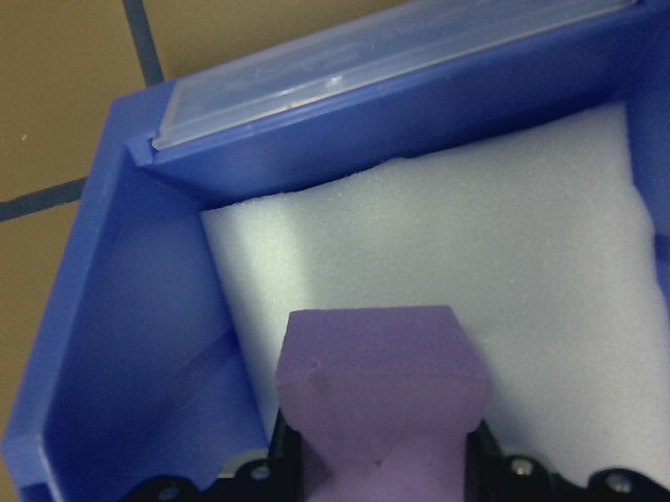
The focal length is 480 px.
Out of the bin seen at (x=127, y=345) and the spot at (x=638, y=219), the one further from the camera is the spot at (x=638, y=219).
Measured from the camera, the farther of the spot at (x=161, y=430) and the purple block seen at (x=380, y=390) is the spot at (x=161, y=430).
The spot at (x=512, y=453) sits 117 mm from the camera.
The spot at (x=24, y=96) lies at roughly 244 mm from the camera.
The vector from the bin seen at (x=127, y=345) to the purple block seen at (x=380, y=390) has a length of 78 mm.
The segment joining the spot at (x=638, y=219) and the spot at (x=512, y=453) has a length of 114 mm.
